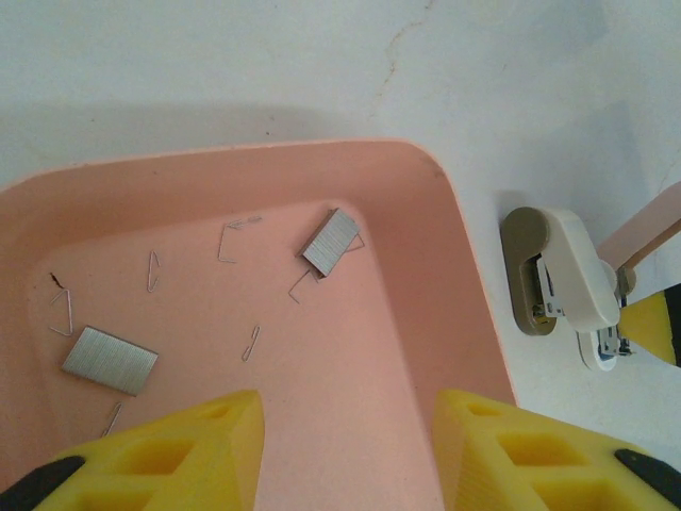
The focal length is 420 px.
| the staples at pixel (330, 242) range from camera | 15.6 centimeters |
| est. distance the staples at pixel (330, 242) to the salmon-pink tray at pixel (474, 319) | 5.8 centimeters |
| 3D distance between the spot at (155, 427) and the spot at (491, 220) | 19.0 centimeters |
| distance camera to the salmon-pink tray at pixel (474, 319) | 14.6 centimeters |
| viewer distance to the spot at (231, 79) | 15.2 centimeters |
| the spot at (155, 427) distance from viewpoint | 7.3 centimeters |
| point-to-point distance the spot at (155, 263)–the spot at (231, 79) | 7.3 centimeters |
